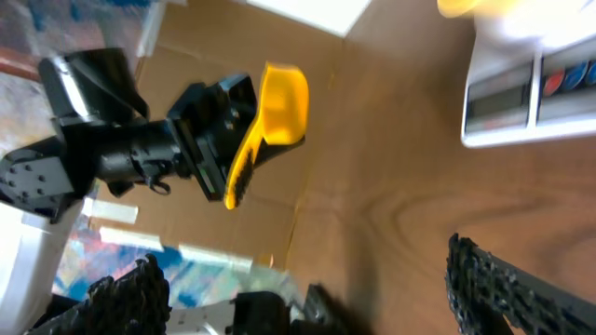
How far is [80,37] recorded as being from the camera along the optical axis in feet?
2.977

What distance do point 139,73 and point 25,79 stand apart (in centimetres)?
31.2

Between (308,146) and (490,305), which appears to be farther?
(308,146)

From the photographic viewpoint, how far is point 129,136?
0.895 feet

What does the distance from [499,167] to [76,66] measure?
371mm

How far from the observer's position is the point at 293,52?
3.329 ft

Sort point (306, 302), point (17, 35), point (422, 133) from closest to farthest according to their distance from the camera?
point (422, 133)
point (306, 302)
point (17, 35)

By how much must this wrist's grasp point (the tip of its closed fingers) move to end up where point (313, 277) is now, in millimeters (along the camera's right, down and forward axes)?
(41, 211, 567)

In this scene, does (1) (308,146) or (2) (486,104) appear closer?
(2) (486,104)

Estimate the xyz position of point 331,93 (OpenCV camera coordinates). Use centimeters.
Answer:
(12.0, -23.3, 97.4)

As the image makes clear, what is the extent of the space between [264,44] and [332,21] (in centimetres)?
23.3

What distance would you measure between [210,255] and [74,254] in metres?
0.389

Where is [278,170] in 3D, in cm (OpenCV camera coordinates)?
(-5.2, 1.7, 99.2)

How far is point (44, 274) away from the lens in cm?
33.4

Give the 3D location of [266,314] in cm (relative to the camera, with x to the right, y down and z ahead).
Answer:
(-3.6, 19.3, 38.9)

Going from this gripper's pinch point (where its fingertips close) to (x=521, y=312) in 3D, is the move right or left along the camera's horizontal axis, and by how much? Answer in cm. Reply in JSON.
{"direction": "right", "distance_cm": 4.6}

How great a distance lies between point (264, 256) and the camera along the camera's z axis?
977 mm

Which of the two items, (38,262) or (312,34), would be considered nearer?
(38,262)

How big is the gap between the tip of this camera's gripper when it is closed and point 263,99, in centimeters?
16.0

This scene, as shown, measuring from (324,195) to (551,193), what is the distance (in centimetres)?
55.1

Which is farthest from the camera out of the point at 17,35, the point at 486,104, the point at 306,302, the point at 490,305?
the point at 17,35

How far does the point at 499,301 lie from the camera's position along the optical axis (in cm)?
6.7

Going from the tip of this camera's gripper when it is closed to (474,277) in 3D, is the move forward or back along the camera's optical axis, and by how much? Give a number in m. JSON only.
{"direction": "back", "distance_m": 0.020}

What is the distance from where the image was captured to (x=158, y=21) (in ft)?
3.116

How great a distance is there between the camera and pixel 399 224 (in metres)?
0.393

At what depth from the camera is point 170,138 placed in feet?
0.865

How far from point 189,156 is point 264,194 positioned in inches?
28.87
